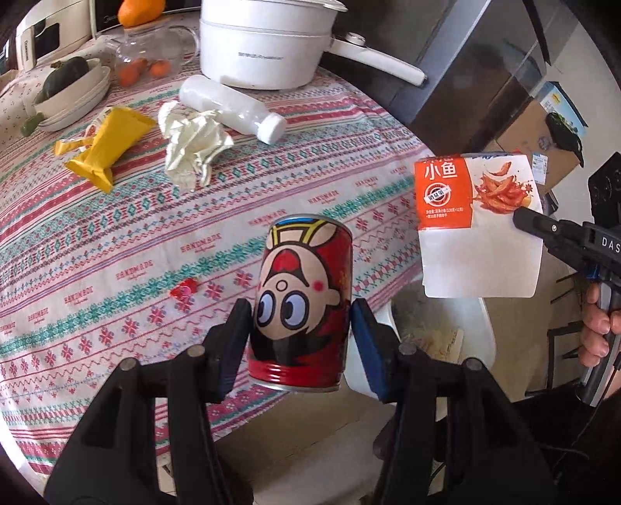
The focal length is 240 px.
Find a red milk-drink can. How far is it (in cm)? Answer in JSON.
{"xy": [300, 330], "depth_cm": 9.5}
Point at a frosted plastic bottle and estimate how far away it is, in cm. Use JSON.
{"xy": [244, 114], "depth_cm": 24.8}
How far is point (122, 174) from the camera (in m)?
0.215
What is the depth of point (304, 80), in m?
0.339
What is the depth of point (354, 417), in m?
0.437
